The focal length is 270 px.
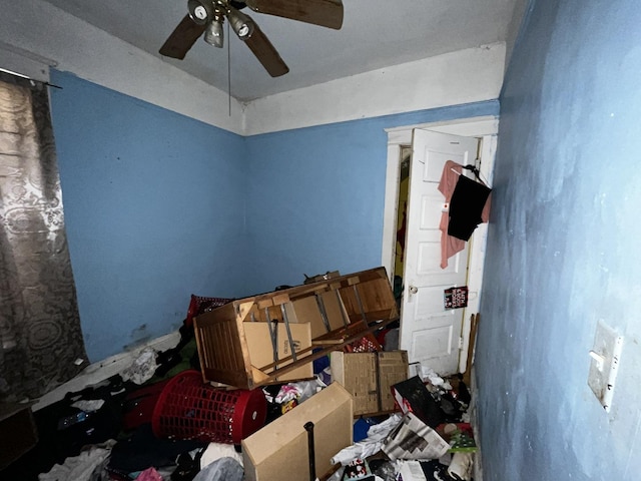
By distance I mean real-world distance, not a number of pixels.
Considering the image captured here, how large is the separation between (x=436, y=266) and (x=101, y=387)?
3.21m

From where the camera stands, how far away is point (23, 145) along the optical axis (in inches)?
72.8

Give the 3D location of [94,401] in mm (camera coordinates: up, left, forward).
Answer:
(-1331, 1870, 2219)

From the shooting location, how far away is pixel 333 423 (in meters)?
1.66

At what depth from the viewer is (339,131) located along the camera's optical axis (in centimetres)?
308

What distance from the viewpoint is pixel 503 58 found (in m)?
2.26

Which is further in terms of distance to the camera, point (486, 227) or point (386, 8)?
point (486, 227)

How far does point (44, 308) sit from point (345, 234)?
8.86ft

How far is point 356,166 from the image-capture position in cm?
302

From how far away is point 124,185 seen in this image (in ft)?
8.35

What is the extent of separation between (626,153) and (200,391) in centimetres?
218

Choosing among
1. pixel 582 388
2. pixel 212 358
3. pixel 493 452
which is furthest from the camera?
pixel 212 358

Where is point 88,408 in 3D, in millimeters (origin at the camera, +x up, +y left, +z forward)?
(-1355, 1872, 2164)

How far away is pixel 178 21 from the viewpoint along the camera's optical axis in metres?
2.20

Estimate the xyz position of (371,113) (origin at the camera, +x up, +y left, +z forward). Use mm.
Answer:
(1359, -543, 2875)

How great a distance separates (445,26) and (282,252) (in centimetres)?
284

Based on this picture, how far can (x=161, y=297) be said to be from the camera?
295 centimetres

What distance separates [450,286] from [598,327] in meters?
2.08

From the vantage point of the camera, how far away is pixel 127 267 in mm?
2621

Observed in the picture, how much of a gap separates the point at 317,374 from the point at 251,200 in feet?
8.27

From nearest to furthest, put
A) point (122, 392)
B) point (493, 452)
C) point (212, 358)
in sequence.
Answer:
1. point (493, 452)
2. point (212, 358)
3. point (122, 392)

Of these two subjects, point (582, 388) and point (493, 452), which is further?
point (493, 452)

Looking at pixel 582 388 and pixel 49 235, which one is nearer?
pixel 582 388
